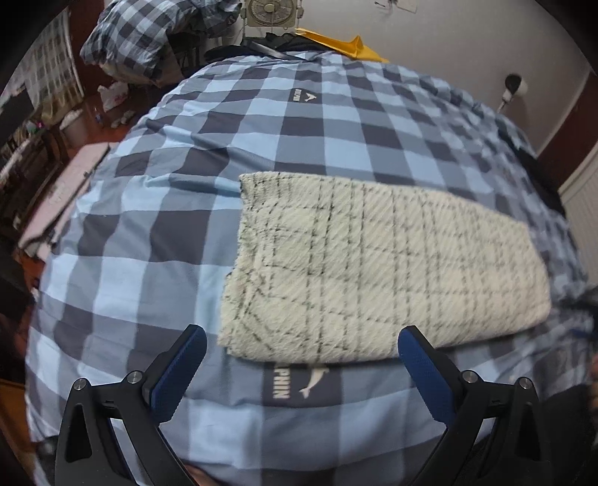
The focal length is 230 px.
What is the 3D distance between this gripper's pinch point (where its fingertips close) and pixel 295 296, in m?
0.067

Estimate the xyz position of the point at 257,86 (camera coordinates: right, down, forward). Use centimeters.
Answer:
(-11.3, -42.4, 44.4)

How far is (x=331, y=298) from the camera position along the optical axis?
198mm

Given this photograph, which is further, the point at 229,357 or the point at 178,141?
the point at 178,141

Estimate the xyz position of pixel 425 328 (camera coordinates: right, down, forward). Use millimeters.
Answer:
(112, 64, 185)

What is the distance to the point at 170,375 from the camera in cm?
6.6

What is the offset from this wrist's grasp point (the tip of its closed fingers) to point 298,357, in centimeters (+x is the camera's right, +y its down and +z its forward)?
(-0.4, 5.0, 5.5)

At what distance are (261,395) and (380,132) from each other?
0.474 m

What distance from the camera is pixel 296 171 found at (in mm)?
314

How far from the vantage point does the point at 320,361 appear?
18.8 cm

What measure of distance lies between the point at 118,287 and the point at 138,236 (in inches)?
2.77

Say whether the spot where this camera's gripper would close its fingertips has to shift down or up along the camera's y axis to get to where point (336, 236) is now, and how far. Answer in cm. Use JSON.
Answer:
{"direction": "up", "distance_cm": 5.5}

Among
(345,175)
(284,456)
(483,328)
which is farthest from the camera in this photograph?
(345,175)

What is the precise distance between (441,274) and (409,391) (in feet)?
0.423

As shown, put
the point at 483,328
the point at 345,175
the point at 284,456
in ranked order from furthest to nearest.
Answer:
1. the point at 345,175
2. the point at 483,328
3. the point at 284,456

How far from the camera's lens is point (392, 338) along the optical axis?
0.185m

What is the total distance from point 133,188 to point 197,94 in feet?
1.088

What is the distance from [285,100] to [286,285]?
431 millimetres

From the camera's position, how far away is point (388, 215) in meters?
0.219

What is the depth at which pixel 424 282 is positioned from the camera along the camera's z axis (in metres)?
0.200

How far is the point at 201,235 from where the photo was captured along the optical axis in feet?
0.831

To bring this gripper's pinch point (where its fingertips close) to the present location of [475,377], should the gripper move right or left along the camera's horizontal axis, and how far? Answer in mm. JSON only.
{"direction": "right", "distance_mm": 62}

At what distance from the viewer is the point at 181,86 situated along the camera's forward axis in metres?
0.435

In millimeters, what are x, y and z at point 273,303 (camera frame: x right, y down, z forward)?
(-26, 39, 195)

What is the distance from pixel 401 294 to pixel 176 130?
43.6cm

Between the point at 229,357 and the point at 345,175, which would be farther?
the point at 345,175
